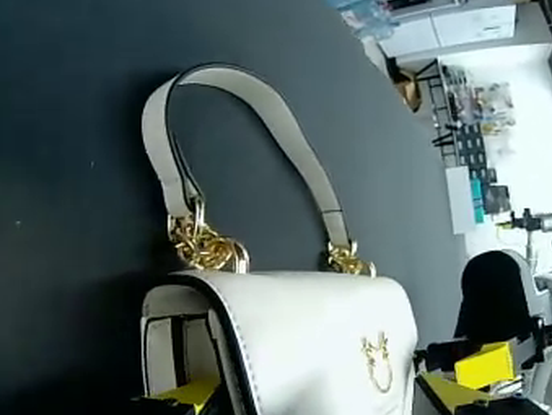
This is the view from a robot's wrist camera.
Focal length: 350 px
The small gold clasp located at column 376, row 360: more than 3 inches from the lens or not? yes
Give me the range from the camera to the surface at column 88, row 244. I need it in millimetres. It's about 110 millimetres away.
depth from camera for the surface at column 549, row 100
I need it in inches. 169.4 inches, roughly.
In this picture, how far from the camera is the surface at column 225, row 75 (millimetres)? Somewhere near 178 millimetres.
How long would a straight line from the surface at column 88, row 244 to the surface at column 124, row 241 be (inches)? It's about 0.6 inches.
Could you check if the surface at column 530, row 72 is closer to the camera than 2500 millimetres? no
